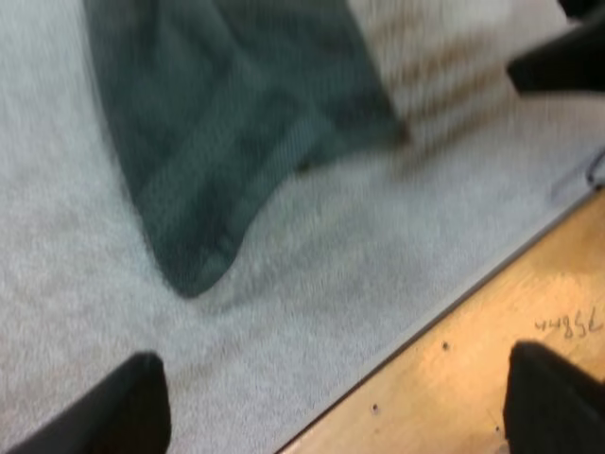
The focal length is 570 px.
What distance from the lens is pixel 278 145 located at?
377 mm

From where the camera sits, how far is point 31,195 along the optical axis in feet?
1.035

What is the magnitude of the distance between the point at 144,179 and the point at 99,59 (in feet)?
0.254

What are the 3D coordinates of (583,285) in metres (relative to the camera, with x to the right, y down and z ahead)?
(0.209, 0.037, 0.451)

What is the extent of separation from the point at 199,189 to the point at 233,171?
0.083 ft

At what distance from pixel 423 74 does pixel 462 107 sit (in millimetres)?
40

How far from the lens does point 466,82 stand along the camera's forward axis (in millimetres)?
451

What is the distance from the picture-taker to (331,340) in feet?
1.192

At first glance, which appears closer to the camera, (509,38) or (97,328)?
(97,328)

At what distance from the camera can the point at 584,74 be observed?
0.273m

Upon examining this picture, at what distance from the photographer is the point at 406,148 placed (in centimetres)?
41.6

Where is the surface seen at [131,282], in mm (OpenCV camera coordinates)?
(-103, 25, 325)

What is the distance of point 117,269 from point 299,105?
0.526 feet

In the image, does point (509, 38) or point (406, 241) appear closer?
point (406, 241)

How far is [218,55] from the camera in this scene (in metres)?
0.375

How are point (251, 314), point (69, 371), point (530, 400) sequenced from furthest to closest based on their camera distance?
point (251, 314), point (69, 371), point (530, 400)

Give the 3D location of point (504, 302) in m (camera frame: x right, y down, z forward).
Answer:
(0.137, 0.047, 0.419)

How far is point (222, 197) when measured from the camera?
355 millimetres

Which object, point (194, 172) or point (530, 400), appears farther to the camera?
point (194, 172)

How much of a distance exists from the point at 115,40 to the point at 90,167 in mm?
83

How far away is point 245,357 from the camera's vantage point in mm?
340

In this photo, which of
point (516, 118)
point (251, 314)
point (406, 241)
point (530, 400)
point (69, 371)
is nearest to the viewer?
point (530, 400)

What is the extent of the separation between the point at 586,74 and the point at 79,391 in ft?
0.976
